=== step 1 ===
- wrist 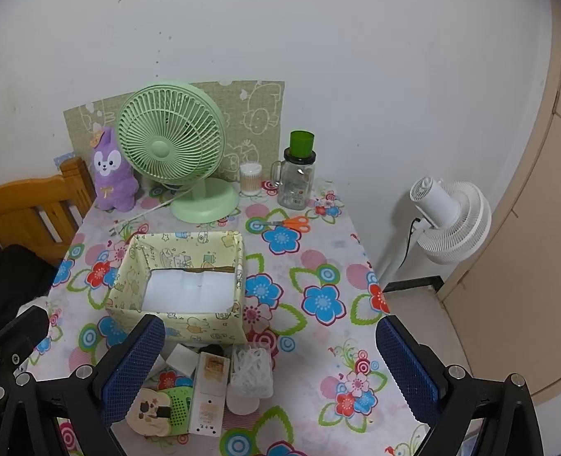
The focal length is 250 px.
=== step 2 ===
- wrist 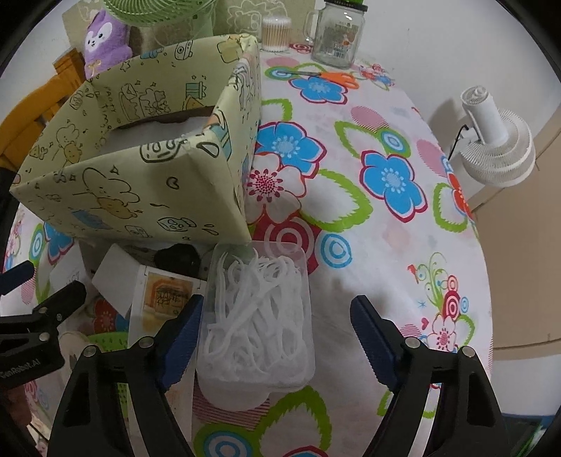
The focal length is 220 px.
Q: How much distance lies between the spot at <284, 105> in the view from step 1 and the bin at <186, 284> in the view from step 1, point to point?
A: Around 47.3 cm, point to point.
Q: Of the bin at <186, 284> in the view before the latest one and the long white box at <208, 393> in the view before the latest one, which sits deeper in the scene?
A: The bin is the more distant one.
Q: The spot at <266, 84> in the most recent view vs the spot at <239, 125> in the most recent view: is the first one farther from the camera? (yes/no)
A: Yes.
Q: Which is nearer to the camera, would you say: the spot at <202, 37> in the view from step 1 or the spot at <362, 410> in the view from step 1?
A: Should be the spot at <362, 410> in the view from step 1.
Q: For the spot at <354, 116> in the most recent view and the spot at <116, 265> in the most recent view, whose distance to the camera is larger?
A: The spot at <354, 116> in the most recent view, by depth.
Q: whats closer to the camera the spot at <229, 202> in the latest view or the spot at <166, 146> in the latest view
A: It looks like the spot at <166, 146> in the latest view is nearer.
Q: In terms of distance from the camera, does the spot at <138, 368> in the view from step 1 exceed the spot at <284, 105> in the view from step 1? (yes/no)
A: No.
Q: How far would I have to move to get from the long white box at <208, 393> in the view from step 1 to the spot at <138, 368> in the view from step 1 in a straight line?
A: They're about 26.3 cm apart.
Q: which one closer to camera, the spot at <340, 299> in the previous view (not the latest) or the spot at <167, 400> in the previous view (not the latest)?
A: The spot at <167, 400> in the previous view (not the latest), by the look of it.
